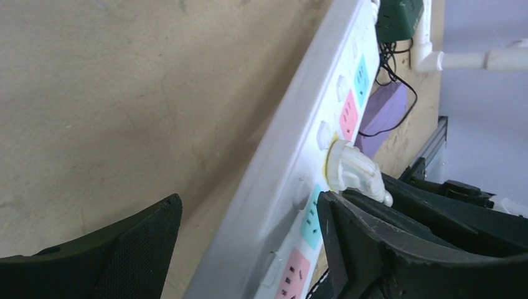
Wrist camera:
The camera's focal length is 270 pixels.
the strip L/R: right
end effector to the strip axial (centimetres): 1
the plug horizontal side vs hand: right
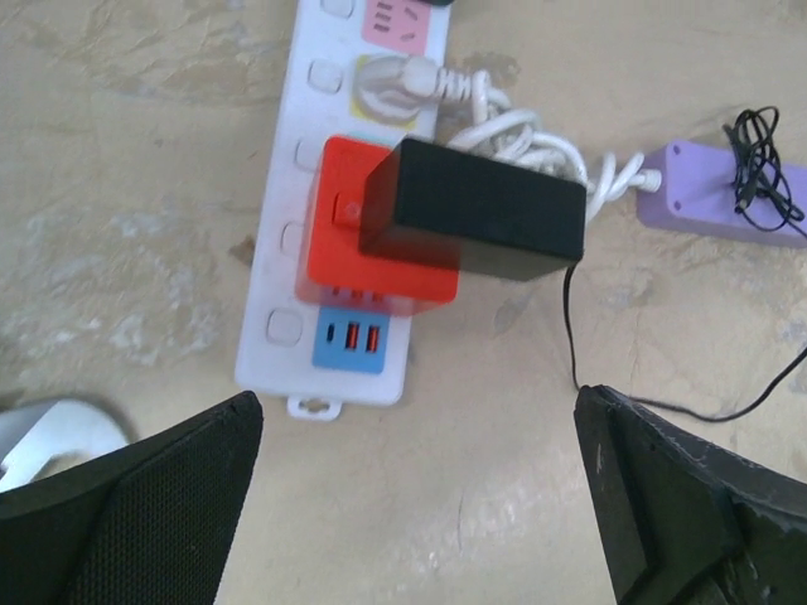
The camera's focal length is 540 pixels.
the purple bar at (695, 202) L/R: right
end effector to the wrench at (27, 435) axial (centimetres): 3
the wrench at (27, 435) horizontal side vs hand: left
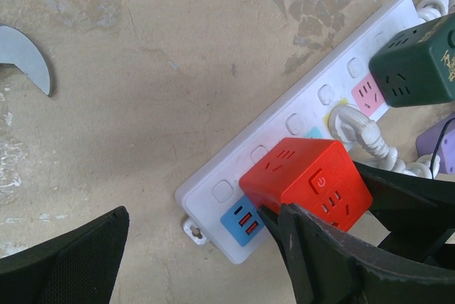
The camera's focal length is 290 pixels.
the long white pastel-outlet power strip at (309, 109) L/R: right
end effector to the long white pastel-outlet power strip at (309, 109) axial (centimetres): 11
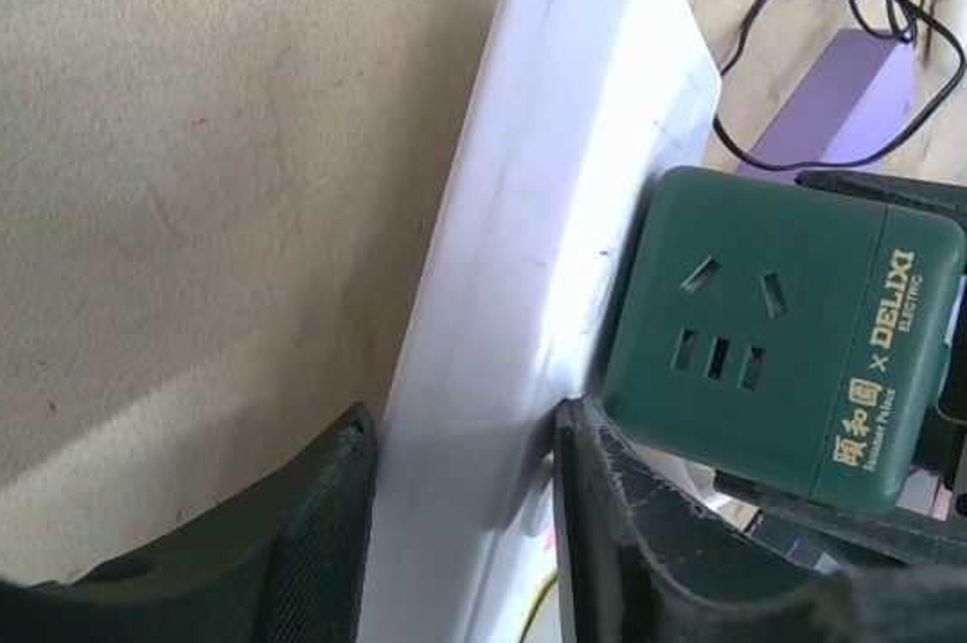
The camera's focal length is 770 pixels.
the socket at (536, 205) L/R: right
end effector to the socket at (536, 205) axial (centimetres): 2
